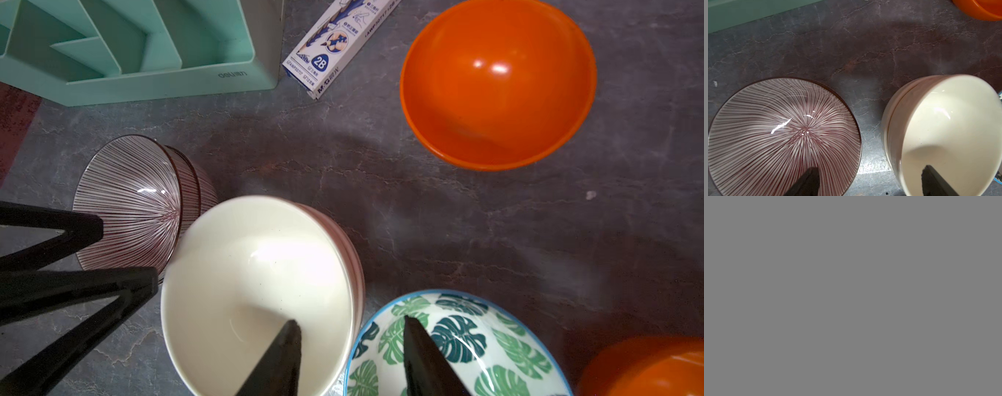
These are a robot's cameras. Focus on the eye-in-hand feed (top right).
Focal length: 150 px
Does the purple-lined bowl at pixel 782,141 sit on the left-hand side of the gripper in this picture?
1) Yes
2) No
1
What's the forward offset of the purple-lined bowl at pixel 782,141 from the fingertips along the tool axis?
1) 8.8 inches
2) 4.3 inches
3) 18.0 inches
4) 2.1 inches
4
